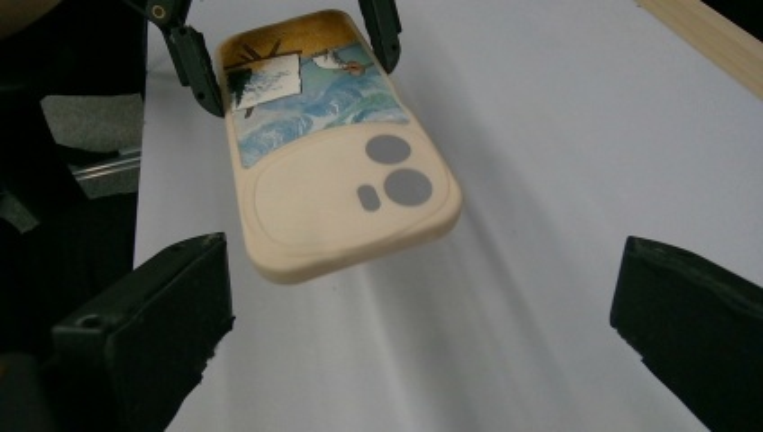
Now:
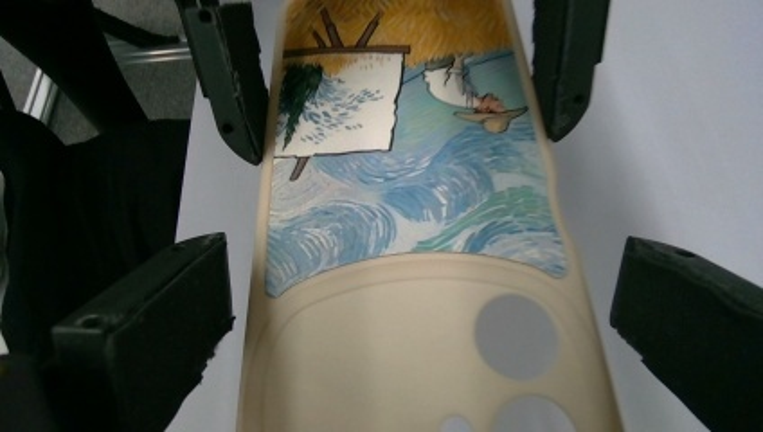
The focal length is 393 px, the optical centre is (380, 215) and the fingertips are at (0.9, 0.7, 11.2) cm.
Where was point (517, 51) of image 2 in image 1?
[362, 41]
